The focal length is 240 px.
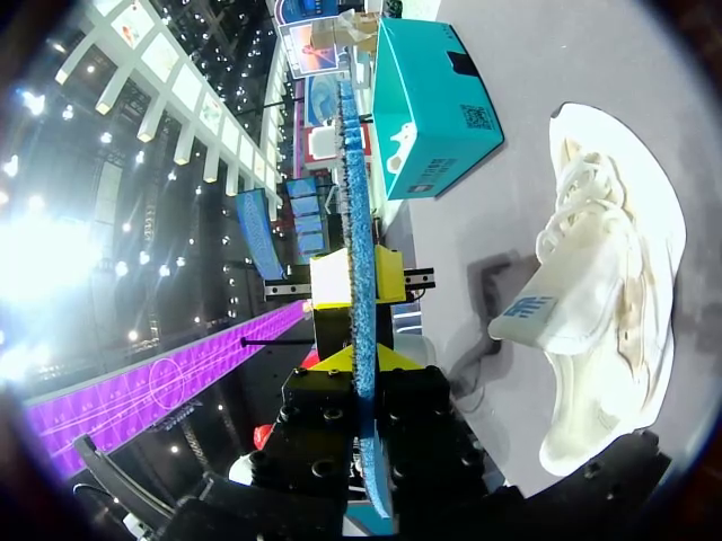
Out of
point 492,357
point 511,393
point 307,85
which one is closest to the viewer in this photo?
point 511,393

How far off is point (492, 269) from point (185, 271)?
6982 mm

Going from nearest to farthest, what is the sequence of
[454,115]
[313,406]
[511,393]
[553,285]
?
1. [313,406]
2. [553,285]
3. [454,115]
4. [511,393]

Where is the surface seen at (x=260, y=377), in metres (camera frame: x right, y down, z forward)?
(-3.608, 4.043, 6.895)

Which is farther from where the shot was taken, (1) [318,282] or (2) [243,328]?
(2) [243,328]

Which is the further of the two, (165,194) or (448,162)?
(165,194)

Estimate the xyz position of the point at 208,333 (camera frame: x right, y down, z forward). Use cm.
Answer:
(-464.3, 218.9, 570.6)

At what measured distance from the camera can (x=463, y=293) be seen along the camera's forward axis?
0.518m

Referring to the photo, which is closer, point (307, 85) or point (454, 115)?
point (454, 115)

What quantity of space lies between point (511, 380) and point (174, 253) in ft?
22.497

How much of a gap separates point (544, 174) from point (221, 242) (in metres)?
7.940

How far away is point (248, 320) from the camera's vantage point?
7582 millimetres

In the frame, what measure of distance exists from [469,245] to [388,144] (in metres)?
0.371

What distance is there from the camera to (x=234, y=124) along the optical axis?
6300mm

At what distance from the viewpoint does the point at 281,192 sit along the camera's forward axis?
25.734 feet

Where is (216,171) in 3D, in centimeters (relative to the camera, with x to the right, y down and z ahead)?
(-455.2, -265.5, 591.0)

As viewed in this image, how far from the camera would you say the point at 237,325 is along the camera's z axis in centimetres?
706.6

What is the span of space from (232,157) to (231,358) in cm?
666.3

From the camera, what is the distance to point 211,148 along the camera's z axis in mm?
5626

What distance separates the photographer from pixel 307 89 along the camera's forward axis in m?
6.378

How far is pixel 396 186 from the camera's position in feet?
1.641

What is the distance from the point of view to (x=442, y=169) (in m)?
0.405

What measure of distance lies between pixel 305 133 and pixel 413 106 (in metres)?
8.460
